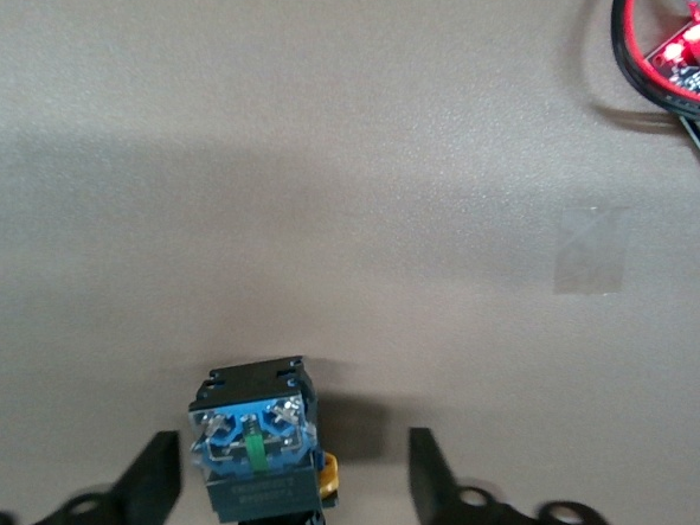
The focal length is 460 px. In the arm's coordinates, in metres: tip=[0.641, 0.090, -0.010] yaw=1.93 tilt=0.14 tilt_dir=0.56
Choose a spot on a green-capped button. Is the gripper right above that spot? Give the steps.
Green-capped button: at (251, 437)
Spot straight below the gripper: (295, 445)
Offset right in the picture ≈ -0.012 m
Offset up in the picture ≈ 0.019 m
Picture right, in the arm's axes = (cos(yaw), sin(yaw)) = (cos(1.93), sin(1.93)) = (-0.352, 0.936)
Picture up, in the arm's axes = (-sin(yaw), cos(yaw)) = (-0.936, -0.352)
Move = offset right × picture right + offset up × picture up = -0.012 × (-0.352, 0.936) + 0.019 × (-0.936, -0.352) = (-0.014, -0.018) m
Goal = tip + move = (0.641, 0.090) + (-0.014, -0.018) = (0.627, 0.072) m
Distance to move = √((-0.014)² + (-0.018)²) = 0.023 m
Lined up (within 0.02 m)? 0.023 ≥ 0.02, so no
